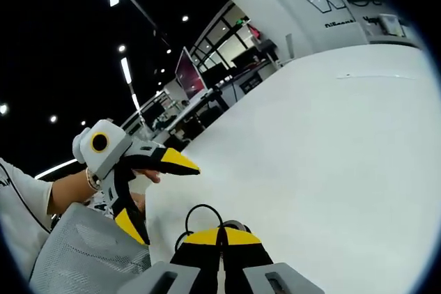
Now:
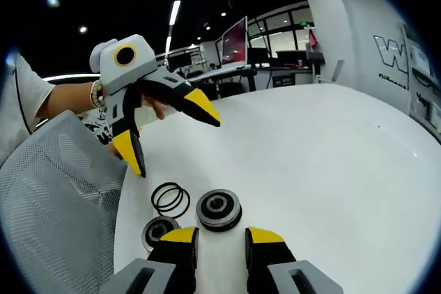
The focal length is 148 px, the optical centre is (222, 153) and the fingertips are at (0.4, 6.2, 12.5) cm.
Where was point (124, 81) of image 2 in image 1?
[109, 165]
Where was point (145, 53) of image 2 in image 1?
[116, 134]
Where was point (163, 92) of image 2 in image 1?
[144, 161]
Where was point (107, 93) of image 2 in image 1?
[99, 179]
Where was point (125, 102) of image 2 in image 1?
[116, 183]
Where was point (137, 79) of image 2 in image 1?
[119, 158]
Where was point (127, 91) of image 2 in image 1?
[115, 172]
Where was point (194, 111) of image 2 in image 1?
[174, 169]
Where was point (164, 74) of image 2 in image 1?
[140, 145]
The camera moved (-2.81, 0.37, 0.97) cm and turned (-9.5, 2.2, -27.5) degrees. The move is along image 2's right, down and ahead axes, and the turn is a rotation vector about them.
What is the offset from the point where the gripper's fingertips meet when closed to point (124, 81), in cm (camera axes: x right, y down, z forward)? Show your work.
Match in image 1: (109, 165)
Lens distortion: too large to triangulate
Depth ≈ 14.3 cm
Right of the camera ≈ -12.6 cm
Down from the camera ≈ -9.2 cm
From the fingertips = (right, down, depth) - fingertips = (-12.6, -9.2, 14.3) - (0.4, 6.2, 12.5) = (-13.0, -15.4, 1.8) cm
Is that point where the fingertips would close? no
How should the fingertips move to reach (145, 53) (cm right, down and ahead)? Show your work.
Match in image 1: (116, 134)
Lens distortion: too large to triangulate
Depth ≈ 13.6 cm
Right of the camera ≈ -9.6 cm
Down from the camera ≈ -12.4 cm
From the fingertips = (right, down, depth) - fingertips = (-9.6, -12.4, 13.6) - (0.4, 6.2, 12.5) = (-10.0, -18.6, 1.1) cm
Is that point where the fingertips would close? no
